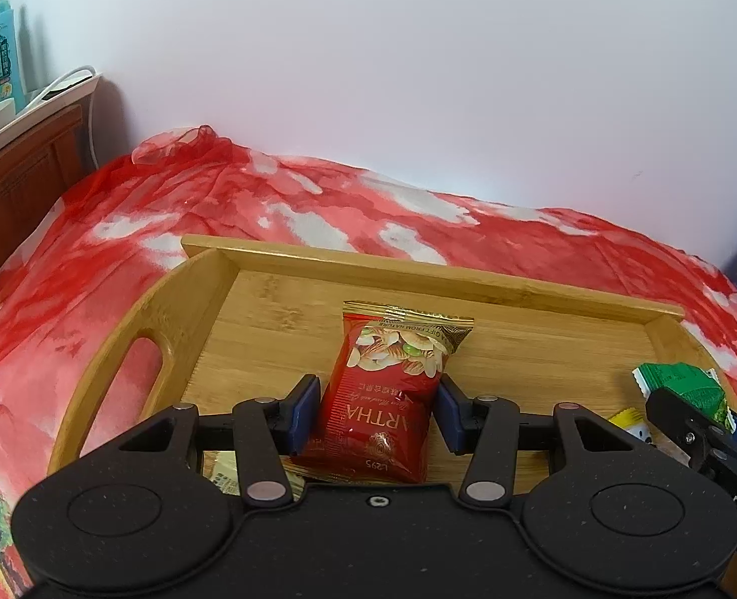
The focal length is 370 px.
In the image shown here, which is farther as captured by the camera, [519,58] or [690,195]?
[690,195]

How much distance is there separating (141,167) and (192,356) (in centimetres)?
31.5

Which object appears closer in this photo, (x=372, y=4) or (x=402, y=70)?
(x=372, y=4)

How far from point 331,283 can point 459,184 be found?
0.818ft

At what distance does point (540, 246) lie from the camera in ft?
1.07

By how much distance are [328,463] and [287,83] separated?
1.249 ft

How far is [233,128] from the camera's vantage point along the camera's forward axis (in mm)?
396

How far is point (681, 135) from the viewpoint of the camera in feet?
0.95

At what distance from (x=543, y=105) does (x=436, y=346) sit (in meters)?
0.33

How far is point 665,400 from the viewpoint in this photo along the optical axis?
13.3 cm

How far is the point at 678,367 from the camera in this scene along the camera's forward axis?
14.7 centimetres

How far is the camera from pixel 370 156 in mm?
403

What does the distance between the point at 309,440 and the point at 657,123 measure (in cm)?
46.1

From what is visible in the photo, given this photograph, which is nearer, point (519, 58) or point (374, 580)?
point (374, 580)

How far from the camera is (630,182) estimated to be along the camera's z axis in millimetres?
354

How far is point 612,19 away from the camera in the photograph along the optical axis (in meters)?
0.23

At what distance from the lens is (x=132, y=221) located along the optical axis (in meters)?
0.29

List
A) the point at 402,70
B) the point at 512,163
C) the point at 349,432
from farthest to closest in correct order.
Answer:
the point at 512,163 > the point at 402,70 > the point at 349,432

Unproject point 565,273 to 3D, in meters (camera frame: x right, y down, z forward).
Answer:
(0.173, -0.023, 0.296)

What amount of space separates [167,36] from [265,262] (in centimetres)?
34.3

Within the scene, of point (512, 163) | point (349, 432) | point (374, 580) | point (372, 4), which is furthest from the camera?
point (512, 163)

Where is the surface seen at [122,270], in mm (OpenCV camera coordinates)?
(-187, -21, 240)

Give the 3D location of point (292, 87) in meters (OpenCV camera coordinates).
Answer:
(-0.084, -0.230, 0.355)
